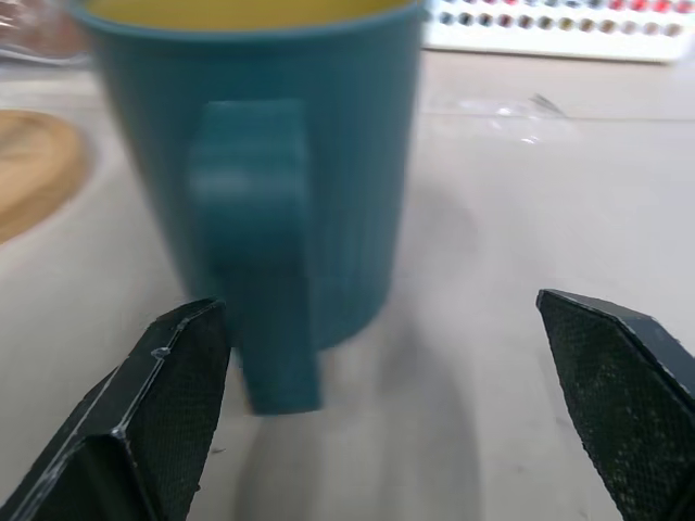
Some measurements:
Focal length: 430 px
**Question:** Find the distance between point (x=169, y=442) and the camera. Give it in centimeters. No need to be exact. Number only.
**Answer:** 7

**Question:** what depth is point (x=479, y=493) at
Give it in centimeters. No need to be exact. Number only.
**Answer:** 10

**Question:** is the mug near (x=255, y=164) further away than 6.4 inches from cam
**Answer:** No.

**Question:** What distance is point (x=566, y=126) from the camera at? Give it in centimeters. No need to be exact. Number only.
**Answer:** 24

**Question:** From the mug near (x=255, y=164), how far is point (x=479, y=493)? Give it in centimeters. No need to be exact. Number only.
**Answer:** 9

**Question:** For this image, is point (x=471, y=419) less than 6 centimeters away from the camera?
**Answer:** No.

